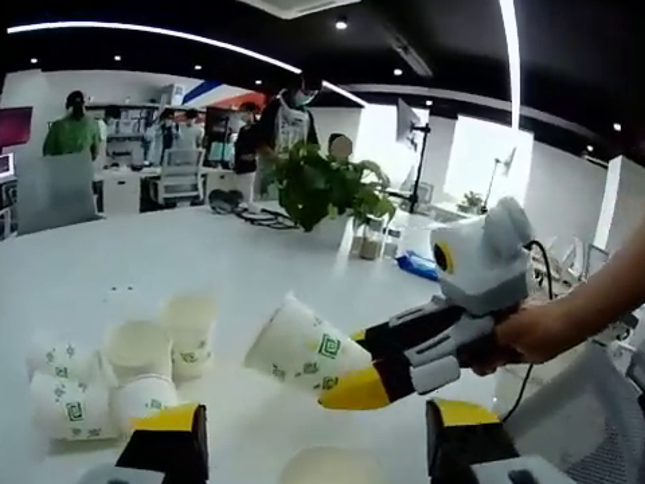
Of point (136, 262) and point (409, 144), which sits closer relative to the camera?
point (136, 262)

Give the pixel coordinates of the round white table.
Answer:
(26,287)

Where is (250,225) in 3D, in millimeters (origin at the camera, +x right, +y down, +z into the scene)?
(-251, -62, 974)

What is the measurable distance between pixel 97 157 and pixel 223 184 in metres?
1.53

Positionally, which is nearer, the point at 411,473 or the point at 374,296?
the point at 411,473

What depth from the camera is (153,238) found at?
709 millimetres

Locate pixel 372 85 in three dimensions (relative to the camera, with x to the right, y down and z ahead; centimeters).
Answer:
(102.5, -319.9, 508.3)

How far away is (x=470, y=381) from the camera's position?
1.165 feet

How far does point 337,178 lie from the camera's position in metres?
0.76

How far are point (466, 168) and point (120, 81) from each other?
22.021 ft

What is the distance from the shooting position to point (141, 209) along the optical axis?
2590 mm

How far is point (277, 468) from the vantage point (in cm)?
19.8

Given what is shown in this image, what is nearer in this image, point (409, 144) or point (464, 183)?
point (409, 144)

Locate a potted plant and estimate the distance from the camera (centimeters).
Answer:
(324,188), 73.5 centimeters

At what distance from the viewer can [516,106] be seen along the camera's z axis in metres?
3.27

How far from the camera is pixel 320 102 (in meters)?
6.47

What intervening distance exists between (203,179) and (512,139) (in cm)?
539.2

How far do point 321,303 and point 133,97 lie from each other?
545.0 cm

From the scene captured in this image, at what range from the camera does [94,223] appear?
0.75 metres
